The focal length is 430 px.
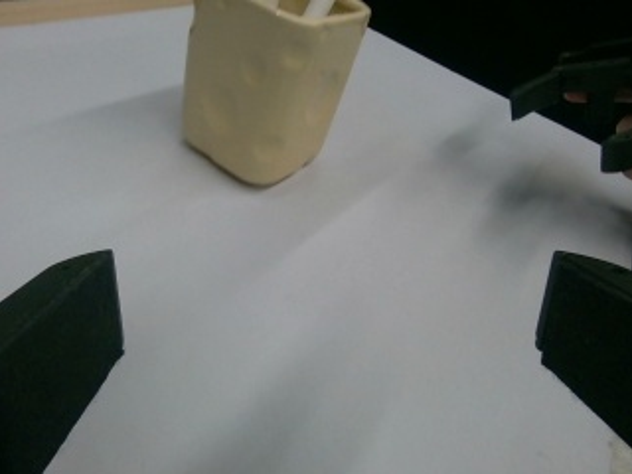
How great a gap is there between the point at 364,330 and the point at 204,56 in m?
0.18

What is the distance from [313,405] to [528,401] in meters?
0.12

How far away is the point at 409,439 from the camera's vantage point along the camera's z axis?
7.66 inches

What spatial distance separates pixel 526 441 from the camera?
213 mm

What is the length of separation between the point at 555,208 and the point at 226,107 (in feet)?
0.97

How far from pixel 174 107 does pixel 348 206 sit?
152mm

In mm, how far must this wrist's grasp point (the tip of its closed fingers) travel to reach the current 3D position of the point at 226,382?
101

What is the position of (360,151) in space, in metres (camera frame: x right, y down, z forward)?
(0.036, -0.070, 0.355)

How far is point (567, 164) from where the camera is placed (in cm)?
45.0

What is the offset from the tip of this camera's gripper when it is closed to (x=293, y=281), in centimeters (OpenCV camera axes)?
(-1.6, 1.7, 12.3)

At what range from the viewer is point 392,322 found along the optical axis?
23.9 cm

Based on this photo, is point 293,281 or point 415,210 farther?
point 415,210

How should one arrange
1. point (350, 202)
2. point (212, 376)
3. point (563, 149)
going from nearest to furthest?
point (212, 376), point (350, 202), point (563, 149)

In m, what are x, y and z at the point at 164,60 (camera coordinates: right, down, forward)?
(-0.132, -0.155, 0.366)

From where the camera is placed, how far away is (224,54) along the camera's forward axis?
23.1cm

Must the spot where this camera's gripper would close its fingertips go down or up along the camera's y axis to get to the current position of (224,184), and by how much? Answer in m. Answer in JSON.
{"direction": "up", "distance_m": 0.042}

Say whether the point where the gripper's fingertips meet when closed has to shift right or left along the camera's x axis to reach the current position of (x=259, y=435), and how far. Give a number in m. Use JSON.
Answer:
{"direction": "left", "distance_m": 0.026}

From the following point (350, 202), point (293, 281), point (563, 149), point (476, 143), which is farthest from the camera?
point (563, 149)

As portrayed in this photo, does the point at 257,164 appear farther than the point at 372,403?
Yes

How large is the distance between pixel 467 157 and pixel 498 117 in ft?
0.41

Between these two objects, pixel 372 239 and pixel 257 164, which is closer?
pixel 257 164

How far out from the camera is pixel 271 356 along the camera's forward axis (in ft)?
0.66

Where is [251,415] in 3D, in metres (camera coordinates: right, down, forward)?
(-0.027, 0.076, 0.180)

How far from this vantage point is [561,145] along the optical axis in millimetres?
479

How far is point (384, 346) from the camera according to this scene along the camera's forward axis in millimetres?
226

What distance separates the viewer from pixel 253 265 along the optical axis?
23.7cm

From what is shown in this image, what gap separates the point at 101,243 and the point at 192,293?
0.06m
